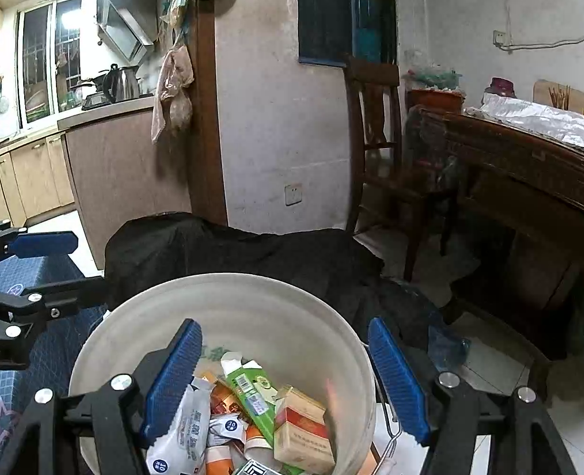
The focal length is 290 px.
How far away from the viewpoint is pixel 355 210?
4.756 ft

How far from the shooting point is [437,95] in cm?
123.6

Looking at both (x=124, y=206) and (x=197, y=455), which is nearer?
(x=197, y=455)

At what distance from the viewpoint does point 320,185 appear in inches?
52.64

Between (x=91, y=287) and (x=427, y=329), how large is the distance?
2.721 feet

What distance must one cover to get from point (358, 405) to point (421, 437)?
6.28 inches

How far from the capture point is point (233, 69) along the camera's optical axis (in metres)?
0.882

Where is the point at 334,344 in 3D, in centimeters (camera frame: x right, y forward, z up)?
(3.9, 24.8, -9.6)

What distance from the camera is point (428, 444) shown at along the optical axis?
0.189 ft

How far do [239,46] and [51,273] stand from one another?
2.977 feet

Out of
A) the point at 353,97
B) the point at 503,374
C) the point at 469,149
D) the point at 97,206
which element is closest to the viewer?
the point at 469,149

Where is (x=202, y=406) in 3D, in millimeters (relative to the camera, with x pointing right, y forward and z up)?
(-100, 274, -188)

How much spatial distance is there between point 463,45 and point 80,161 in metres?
2.002

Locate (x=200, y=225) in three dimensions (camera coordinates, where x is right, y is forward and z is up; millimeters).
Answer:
(-305, 942, 41)

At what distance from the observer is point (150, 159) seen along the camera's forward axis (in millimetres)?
1101

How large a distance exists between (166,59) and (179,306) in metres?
0.969

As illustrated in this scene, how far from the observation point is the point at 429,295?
108.3 cm

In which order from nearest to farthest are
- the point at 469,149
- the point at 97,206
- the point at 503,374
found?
the point at 469,149 < the point at 503,374 < the point at 97,206

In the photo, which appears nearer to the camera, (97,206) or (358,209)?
(97,206)

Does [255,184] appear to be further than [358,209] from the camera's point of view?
No

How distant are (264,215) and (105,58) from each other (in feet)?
8.456

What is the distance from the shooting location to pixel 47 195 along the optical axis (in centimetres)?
191.2

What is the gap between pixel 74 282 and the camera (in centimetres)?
12.2
